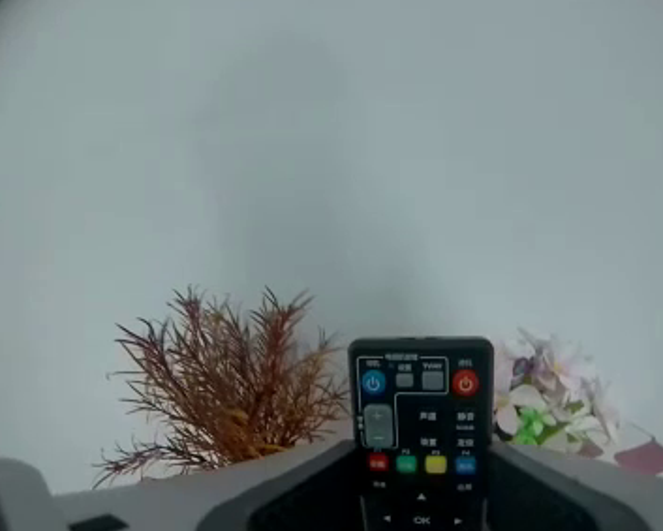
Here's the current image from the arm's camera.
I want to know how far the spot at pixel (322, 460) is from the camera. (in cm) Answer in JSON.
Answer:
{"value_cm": 7.3}
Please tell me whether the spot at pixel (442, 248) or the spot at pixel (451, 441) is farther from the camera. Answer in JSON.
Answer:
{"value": "spot at pixel (442, 248)"}
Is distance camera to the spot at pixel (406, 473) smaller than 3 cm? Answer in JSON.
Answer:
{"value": false}
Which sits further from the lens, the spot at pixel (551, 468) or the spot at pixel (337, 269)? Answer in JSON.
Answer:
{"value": "spot at pixel (337, 269)"}
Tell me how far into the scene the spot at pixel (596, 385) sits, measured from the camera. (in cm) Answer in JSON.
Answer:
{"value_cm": 16.8}
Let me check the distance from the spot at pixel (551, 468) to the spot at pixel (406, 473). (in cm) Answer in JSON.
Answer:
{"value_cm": 4.8}
